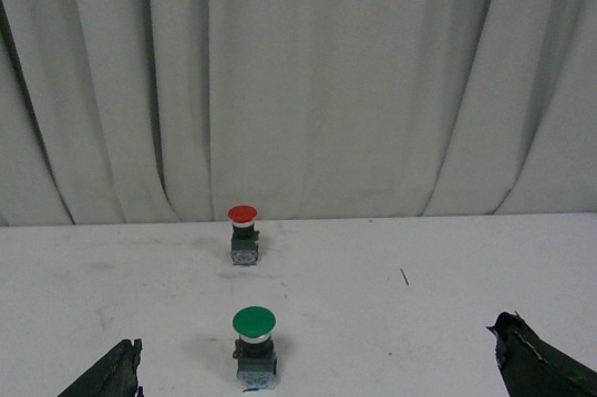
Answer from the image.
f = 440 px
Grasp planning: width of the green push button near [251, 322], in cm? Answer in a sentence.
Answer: The span of the green push button near [251, 322] from edge to edge is 3.7 centimetres.
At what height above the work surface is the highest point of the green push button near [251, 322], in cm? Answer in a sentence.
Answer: The top of the green push button near [251, 322] is 7.8 centimetres above the work surface.
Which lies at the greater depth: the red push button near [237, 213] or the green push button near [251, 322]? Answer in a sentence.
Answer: Seen from the camera, of the red push button near [237, 213] and the green push button near [251, 322] the further one is the red push button.
